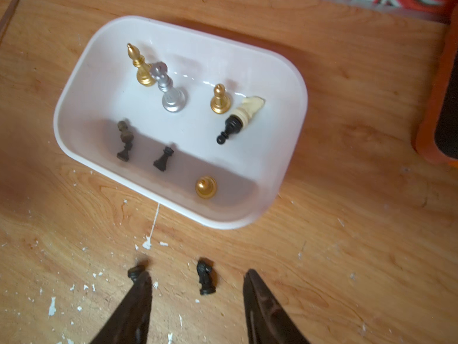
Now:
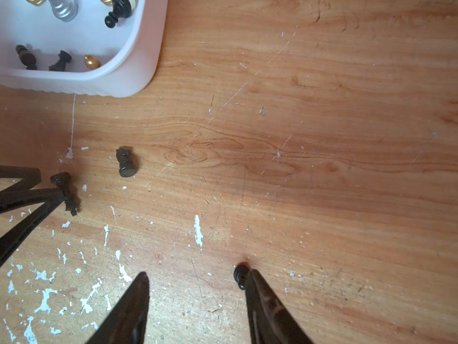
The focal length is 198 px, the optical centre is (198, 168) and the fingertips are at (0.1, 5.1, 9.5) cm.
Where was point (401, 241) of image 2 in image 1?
out of view
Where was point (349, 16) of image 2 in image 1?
[457, 214]
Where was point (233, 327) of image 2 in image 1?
out of view
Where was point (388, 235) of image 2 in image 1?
out of view
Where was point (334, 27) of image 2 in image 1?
[439, 219]
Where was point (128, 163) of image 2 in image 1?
[209, 284]
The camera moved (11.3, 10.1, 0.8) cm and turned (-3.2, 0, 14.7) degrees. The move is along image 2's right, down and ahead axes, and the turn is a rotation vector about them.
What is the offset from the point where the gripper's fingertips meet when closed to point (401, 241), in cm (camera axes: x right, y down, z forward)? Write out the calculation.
Match in image 1: out of view, so can't triangulate
Depth by eye ~ 16.5 cm
Right of the camera ~ 16.9 cm
Down from the camera ~ 5.6 cm
Offset = (right, down, depth) - fingertips = (16.9, 5.6, 16.5) - (0.1, 5.1, 9.5) = (16.8, 0.5, 7.0) cm
Between the fingers? no
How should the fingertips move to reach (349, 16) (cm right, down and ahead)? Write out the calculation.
Match in image 1: (457, 214)
Lens distortion: small, but non-square pixels can throw off triangulation
Depth by eye ~ 18.9 cm
Right of the camera ~ 14.5 cm
Down from the camera ~ -13.5 cm
Offset = (right, down, depth) - fingertips = (14.5, -13.5, 18.9) - (0.1, 5.1, 9.5) = (14.4, -18.6, 9.4) cm
Between the fingers? no
